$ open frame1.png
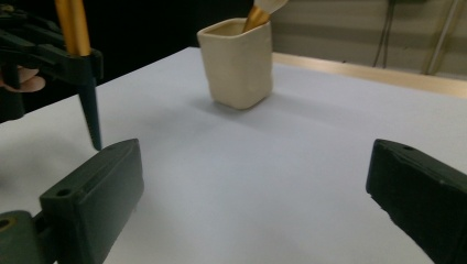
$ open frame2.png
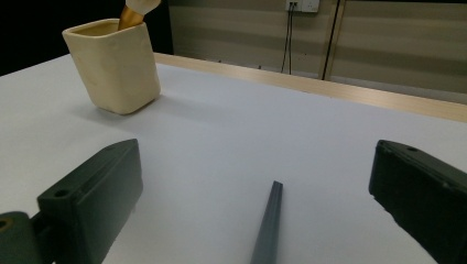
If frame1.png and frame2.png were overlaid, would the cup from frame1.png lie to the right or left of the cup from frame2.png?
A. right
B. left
A
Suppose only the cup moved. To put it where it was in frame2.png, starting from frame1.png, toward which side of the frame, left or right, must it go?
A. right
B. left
B
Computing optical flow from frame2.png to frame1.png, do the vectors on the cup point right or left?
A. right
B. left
A
